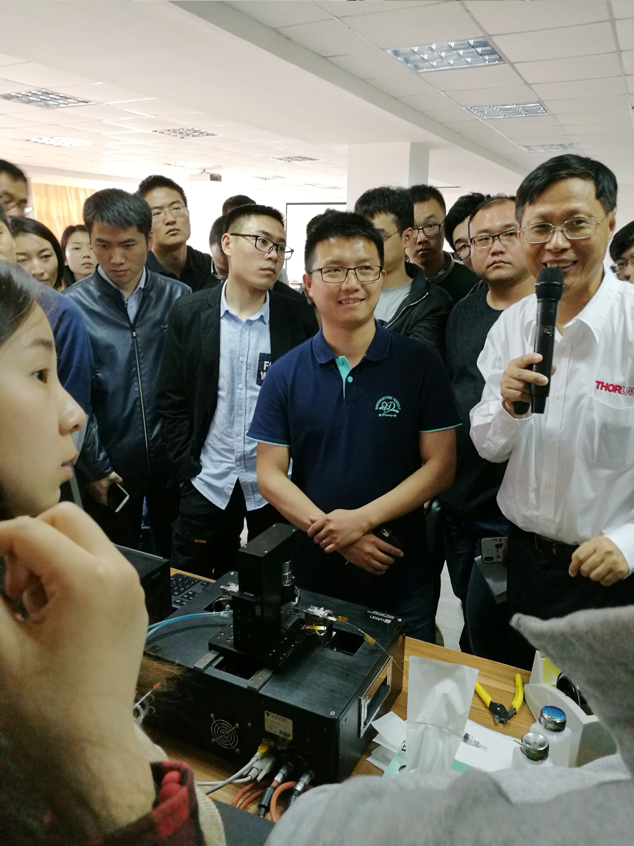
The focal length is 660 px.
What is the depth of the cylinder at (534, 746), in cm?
100.0
